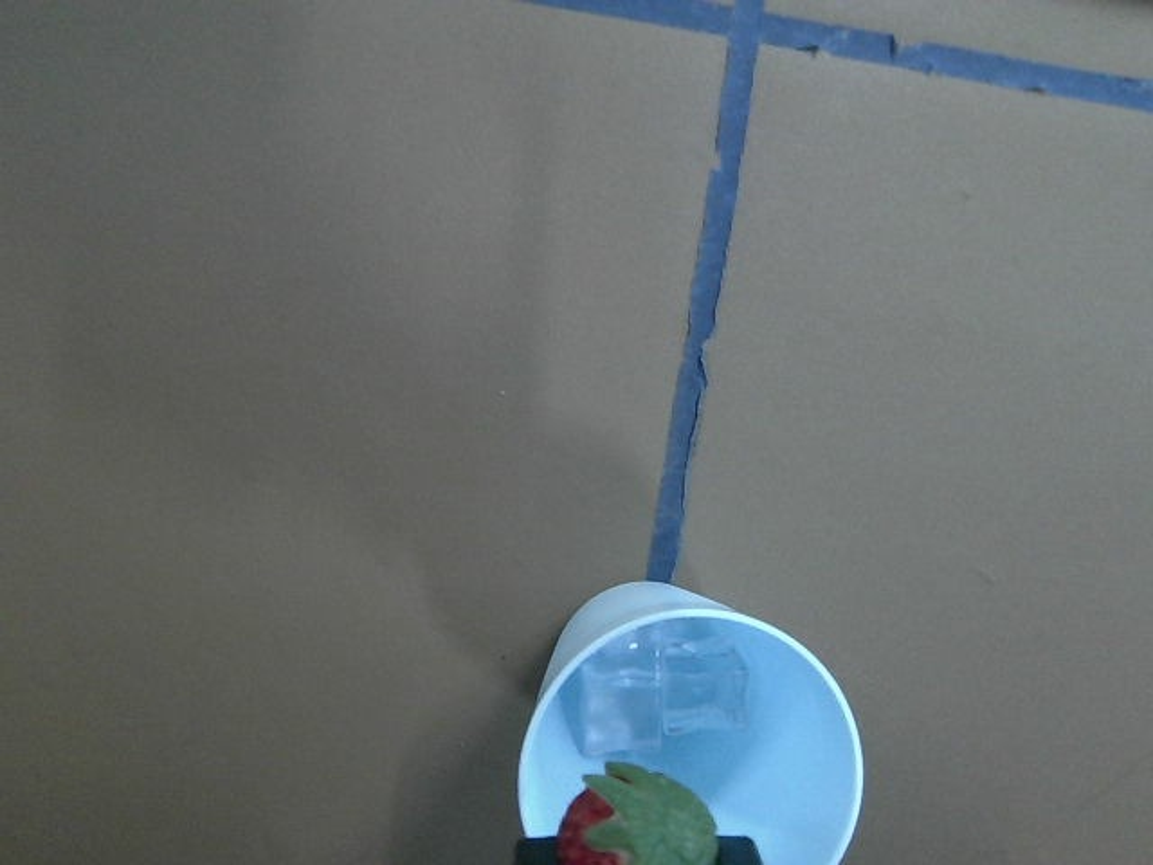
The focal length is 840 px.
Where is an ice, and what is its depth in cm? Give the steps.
Pixel: (667, 680)
Endpoints: (576, 707), (744, 664)
Apparent size = sqrt((744 - 576)^2 + (707 - 664)^2) = 173 px
Physical size: about 5.3 cm
Distance = focal length * physical size / apparent size = 840 * 5.3 / 173 = 25.7 cm
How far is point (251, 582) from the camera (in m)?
0.26
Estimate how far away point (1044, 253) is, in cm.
27.2
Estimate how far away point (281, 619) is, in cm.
26.1
